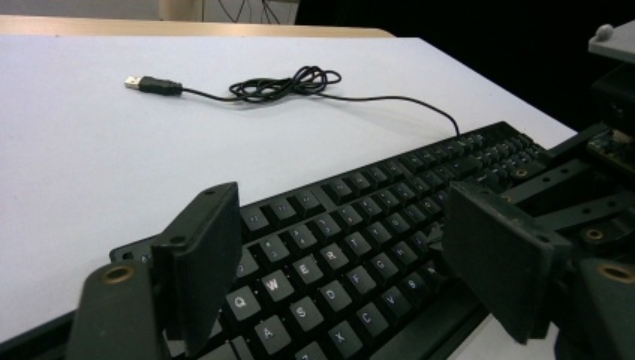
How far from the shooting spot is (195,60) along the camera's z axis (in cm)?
34.8

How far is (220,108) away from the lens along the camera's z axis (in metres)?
0.29

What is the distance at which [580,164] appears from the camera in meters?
0.17

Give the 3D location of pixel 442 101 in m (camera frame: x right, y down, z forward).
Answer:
(0.171, -0.108, 0.443)

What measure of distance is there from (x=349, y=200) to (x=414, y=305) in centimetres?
7.8

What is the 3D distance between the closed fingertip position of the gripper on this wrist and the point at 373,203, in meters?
0.11

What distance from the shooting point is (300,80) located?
345 mm

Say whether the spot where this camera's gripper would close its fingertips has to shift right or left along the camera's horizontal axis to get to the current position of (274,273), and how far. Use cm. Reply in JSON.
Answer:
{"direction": "left", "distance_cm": 3.1}

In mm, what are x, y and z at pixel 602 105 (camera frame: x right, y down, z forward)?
(146, -38, 165)

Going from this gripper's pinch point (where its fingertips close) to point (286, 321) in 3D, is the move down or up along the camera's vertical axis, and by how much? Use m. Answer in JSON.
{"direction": "down", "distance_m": 0.059}

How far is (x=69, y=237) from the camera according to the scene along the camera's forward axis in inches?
6.72

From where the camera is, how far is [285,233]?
0.608 feet

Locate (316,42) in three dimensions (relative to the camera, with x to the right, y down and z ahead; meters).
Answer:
(-0.001, -0.203, 0.479)

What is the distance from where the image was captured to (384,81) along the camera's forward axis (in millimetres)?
439

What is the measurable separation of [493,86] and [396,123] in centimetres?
30.1

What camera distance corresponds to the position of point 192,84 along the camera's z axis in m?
0.31

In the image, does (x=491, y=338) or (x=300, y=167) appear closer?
(x=491, y=338)

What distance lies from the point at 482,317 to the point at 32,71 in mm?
377

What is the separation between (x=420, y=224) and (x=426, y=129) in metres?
0.18

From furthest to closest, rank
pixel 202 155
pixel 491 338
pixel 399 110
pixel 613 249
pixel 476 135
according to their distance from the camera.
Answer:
pixel 399 110, pixel 476 135, pixel 202 155, pixel 491 338, pixel 613 249

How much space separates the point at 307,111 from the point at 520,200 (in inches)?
8.39

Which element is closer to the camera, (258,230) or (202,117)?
(258,230)

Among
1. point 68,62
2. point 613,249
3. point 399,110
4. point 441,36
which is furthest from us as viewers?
point 441,36

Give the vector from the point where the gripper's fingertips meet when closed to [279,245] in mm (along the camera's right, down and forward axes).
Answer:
(-30, 28, 63)

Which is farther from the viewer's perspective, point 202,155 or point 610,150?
point 202,155

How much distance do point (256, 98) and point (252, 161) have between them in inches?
3.46

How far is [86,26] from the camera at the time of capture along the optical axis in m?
0.37
